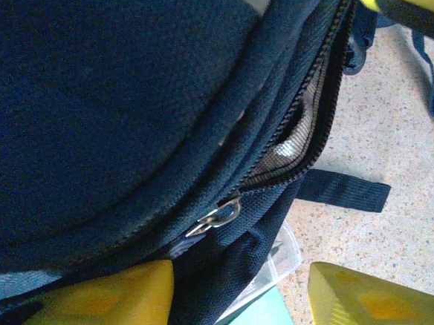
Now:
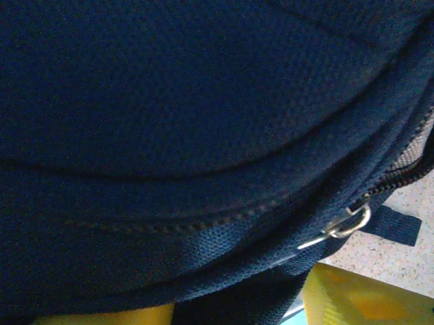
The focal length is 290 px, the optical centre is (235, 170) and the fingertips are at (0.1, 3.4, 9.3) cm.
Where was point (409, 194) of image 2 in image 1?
[372, 158]
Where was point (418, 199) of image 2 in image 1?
[381, 162]
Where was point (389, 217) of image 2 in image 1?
[353, 184]
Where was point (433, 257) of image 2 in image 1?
[398, 218]
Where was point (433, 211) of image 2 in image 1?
[396, 173]
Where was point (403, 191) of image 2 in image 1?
[366, 155]
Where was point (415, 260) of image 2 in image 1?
[381, 224]
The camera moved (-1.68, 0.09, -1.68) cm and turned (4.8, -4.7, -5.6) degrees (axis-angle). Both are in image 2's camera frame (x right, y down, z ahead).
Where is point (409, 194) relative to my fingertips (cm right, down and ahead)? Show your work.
Match in image 1: (372, 158)
Lens distortion: small
Corrected for the turn = (372, 158) rotated by (-4.8, 4.7, 5.6) degrees = (402, 198)
Shift in x = 402 - 409 = -7 px, too small to triangulate
Depth by eye ≈ 24.9 cm
Right of the camera ≈ 15.1 cm
Down from the camera ≈ 2.1 cm
From the fingertips = (right, down, depth) - fingertips = (15.1, 2.1, 24.9) - (0.1, 3.4, 9.3) = (15.0, -1.3, 15.6) cm
Would closing now pinch that exact spot? no
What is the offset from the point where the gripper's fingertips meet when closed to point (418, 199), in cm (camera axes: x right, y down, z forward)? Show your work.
Match in image 1: (381, 162)
Lens distortion: small
Corrected for the turn = (381, 162) rotated by (-4.8, 4.7, 5.6) degrees = (412, 203)
Shift in x = 412 - 418 = -6 px, too small to triangulate
Depth by eye ≈ 25.4 cm
Right of the camera ≈ 16.2 cm
Down from the camera ≈ 2.6 cm
From the fingertips = (right, down, depth) - fingertips = (16.2, 2.6, 25.4) - (0.1, 3.4, 9.3) = (16.1, -0.8, 16.1) cm
Would closing now pinch that exact spot? no
